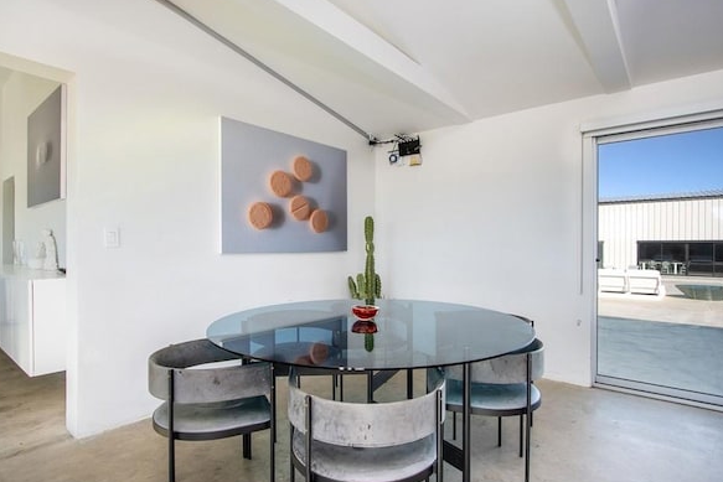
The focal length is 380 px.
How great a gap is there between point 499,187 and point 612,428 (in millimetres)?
2036

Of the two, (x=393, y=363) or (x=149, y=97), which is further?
(x=149, y=97)

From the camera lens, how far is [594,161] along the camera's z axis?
2991 mm

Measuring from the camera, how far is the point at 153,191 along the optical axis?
2.50m

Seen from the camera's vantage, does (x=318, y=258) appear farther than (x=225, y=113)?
Yes

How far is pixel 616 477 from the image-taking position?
174cm

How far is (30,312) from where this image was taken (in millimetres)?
2455

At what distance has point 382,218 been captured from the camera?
4238 millimetres

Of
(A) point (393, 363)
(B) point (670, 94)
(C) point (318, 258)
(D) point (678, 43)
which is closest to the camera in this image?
(A) point (393, 363)

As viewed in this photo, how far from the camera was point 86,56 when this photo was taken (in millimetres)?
2238

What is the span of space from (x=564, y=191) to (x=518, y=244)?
575 millimetres

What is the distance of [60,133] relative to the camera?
2.70 m

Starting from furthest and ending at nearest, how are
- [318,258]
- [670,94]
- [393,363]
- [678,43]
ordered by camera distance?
[318,258], [670,94], [678,43], [393,363]

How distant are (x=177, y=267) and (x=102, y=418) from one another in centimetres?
98

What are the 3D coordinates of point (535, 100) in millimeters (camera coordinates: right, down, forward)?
(1447, -1163, 3125)

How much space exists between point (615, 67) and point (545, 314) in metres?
1.91

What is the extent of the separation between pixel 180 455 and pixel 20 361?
155 cm

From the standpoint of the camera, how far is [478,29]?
2415 mm

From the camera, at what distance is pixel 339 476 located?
1.16 metres

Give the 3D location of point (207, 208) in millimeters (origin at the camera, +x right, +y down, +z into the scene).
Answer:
(-1105, -231, 2775)

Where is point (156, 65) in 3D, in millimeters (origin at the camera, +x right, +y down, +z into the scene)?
(-1329, -1146, 2537)

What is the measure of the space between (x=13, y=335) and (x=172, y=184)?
1.65 meters

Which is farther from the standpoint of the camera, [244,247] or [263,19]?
[244,247]
